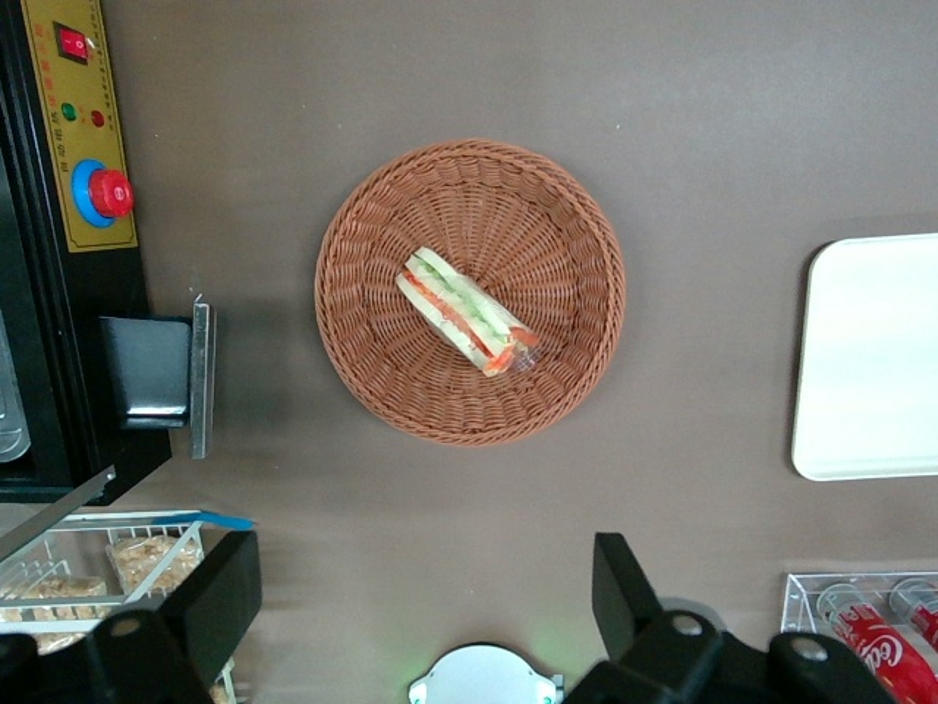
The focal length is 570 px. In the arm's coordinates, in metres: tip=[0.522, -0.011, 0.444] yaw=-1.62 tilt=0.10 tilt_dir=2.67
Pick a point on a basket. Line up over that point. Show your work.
Basket: at (381, 220)
Spot straight below the gripper: (472, 319)
Error right in the picture ≈ -0.091 m
Error up in the picture ≈ 0.081 m
Picture right, in the arm's axes = (cos(yaw), sin(yaw)) = (cos(-1.62), sin(-1.62)) = (-0.049, -0.999)
Picture up, in the arm's axes = (-sin(yaw), cos(yaw)) = (0.999, -0.049)
Move = error right × picture right + error up × picture up = -0.091 × (-0.049, -0.999) + 0.081 × (0.999, -0.049) = (0.085, 0.087) m
Target = tip + move = (0.522, -0.011) + (0.085, 0.087) = (0.607, 0.076) m
Length of the move = √(0.085² + 0.087²) = 0.122 m
Lined up before the move (within 0.02 m)? 0.122 ≥ 0.02, so no
